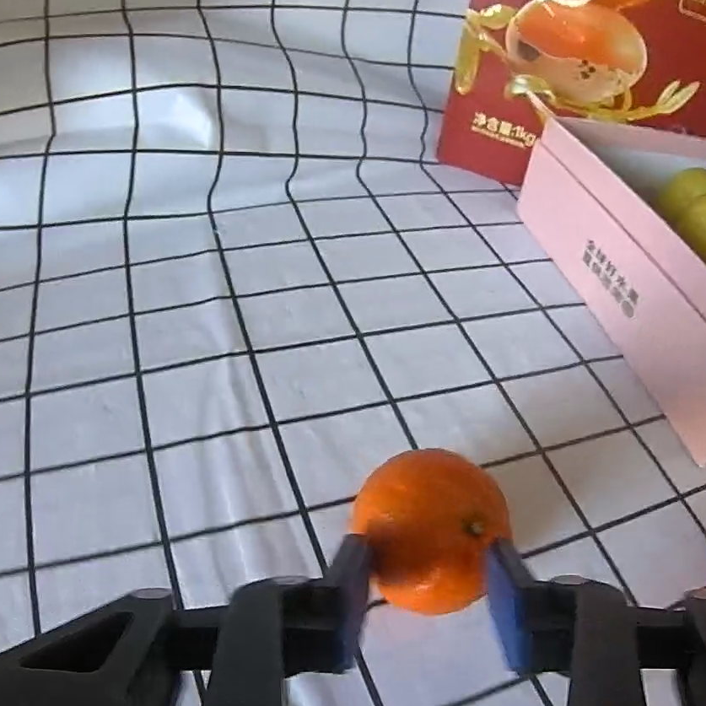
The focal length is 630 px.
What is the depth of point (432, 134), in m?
0.39
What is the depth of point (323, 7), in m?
0.34
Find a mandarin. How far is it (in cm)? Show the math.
Location: (432, 542)
Endpoints: (391, 603), (463, 457)
Span in pixels = sqrt((463 - 391)**2 + (603 - 457)**2) = 163 px
Actual span ~ 4.1 cm
Distance from the camera = focal length * actual span / span in pixels = 630 * 4.1 / 163 = 15.8 cm
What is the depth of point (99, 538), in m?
0.18
